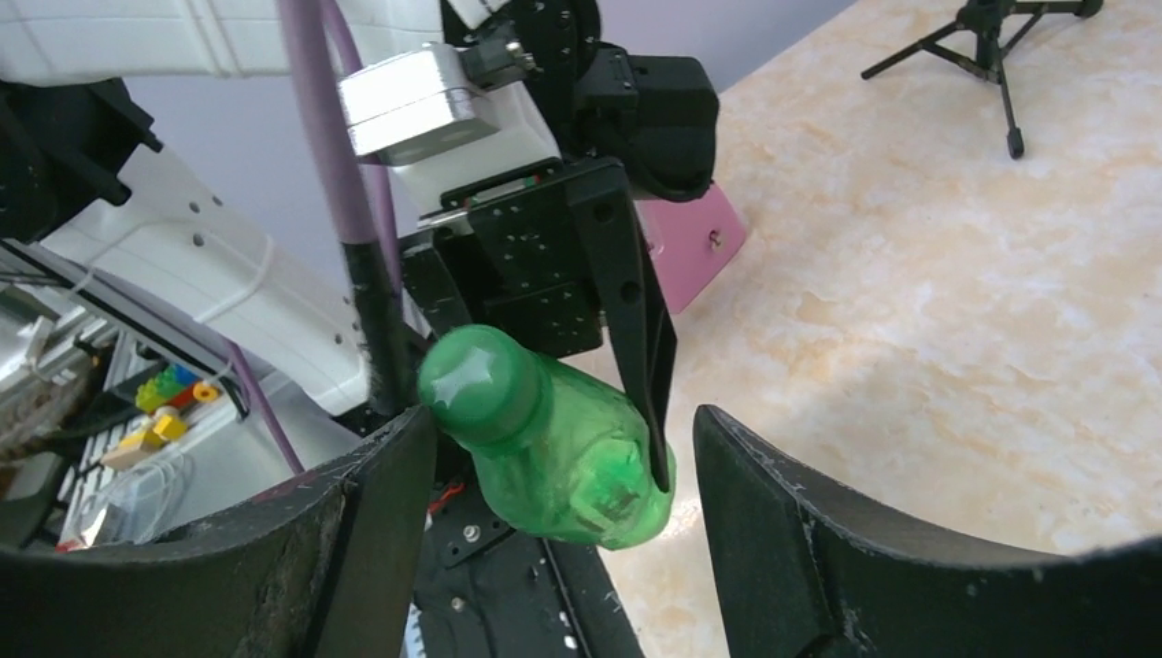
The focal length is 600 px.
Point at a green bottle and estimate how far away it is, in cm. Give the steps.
Pixel: (607, 507)
Edge pixels: (505, 520), (580, 371)
Apparent span = sqrt((580 - 505)^2 + (520 - 371)^2) = 167 px
Actual span ≈ 5.5 cm
Depth = focal length * actual span / apparent span = 600 * 5.5 / 167 = 19.8 cm
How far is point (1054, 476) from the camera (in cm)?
34.2
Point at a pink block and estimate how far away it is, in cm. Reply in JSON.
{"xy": [695, 233], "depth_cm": 50.8}
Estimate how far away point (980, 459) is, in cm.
36.3
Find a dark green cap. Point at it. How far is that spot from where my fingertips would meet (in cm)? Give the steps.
Where the fingertips would meet: at (565, 415), depth ≈ 14.9 cm
Dark green cap: at (481, 377), depth ≈ 14.6 cm
Forward = object depth - fingertip depth = 14.6 - 14.9 = -0.3 cm
Right of the fingertips ≈ -2.1 cm
Down from the fingertips ≈ -0.9 cm
Straight-line distance = sqrt(forward^2 + right^2 + down^2) = sqrt((-0.3)^2 + (-2.1)^2 + (-0.9)^2) = 2.3 cm
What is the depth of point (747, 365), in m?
0.472
